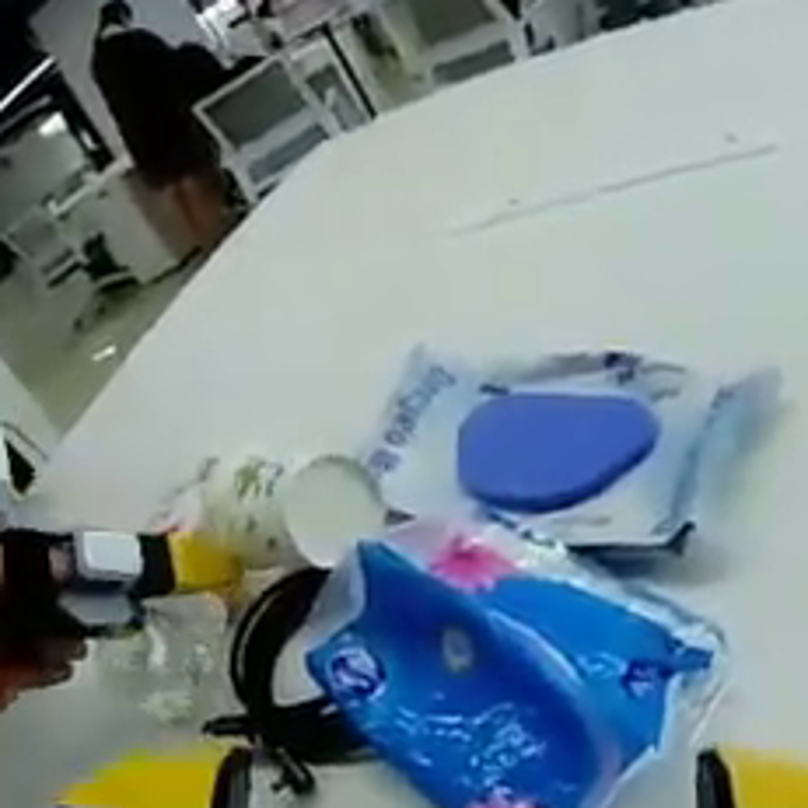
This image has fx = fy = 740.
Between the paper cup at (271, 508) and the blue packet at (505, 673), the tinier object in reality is the paper cup.
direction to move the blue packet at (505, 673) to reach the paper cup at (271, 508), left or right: left
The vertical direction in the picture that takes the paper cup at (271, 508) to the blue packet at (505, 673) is down.
